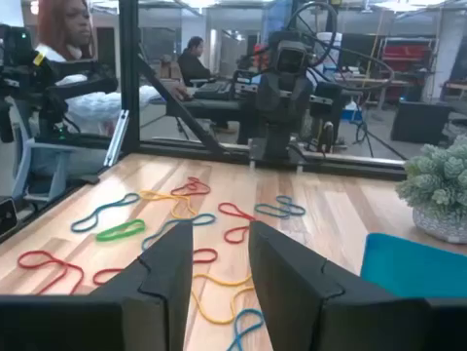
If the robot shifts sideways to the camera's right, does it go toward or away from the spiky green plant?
toward
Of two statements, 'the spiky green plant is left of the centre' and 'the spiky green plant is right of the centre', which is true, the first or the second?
the second
